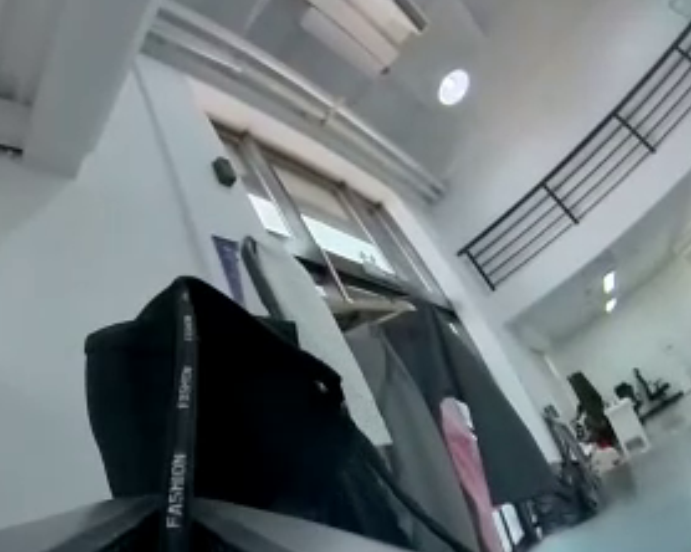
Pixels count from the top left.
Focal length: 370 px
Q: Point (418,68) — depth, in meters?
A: 5.236 m.
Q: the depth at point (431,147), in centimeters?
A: Maybe 636.9 cm.
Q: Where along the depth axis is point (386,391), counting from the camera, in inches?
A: Maybe 27.6 in.
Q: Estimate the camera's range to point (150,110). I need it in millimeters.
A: Point (150,110) sits about 2090 mm away.
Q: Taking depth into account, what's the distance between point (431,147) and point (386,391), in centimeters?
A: I'd say 623.5 cm.
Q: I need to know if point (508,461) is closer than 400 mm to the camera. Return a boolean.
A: false
